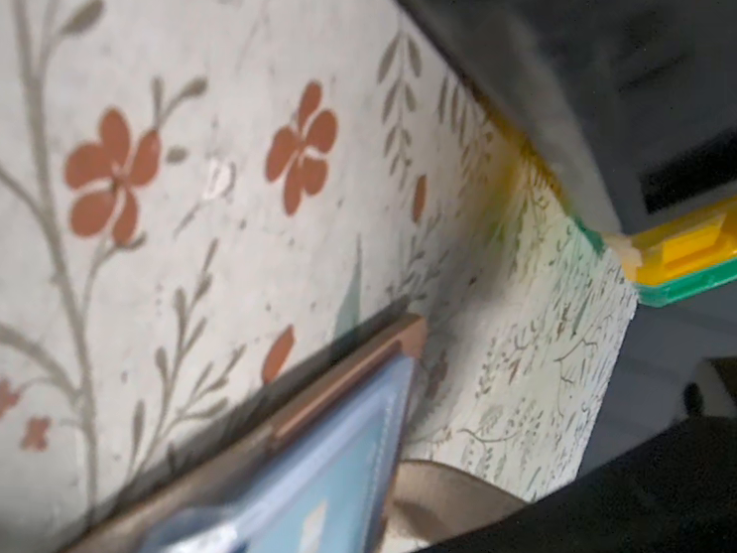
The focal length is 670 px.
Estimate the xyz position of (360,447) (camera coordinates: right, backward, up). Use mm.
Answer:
(-2, -127, -30)

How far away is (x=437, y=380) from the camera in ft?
0.63

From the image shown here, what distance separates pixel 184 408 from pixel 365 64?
0.178ft

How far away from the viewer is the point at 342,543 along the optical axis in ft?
0.43

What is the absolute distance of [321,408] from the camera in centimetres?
11.2

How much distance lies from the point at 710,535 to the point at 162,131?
4.77 inches

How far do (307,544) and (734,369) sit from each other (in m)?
0.10

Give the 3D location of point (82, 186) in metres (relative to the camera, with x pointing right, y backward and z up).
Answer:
(-0.027, -0.059, 0.008)

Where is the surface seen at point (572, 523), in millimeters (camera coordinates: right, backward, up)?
(37, -141, -45)

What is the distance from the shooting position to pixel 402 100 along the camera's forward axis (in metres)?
0.12

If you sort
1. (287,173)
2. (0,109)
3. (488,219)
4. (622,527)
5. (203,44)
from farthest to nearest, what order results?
1. (488,219)
2. (622,527)
3. (287,173)
4. (203,44)
5. (0,109)

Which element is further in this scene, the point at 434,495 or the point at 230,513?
the point at 434,495

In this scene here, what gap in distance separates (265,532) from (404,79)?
71 mm

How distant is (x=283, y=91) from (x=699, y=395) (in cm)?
11.9

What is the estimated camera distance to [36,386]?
0.194 ft

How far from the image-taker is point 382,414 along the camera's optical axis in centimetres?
13.4

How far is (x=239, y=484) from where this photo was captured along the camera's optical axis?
92 mm

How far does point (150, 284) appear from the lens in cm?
7.1

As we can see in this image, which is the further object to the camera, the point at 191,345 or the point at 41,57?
the point at 191,345

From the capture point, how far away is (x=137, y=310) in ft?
0.23

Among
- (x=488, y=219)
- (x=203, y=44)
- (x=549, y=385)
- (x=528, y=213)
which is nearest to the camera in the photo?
(x=203, y=44)

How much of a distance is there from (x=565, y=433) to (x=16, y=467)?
49.9 cm

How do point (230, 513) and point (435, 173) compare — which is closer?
point (230, 513)
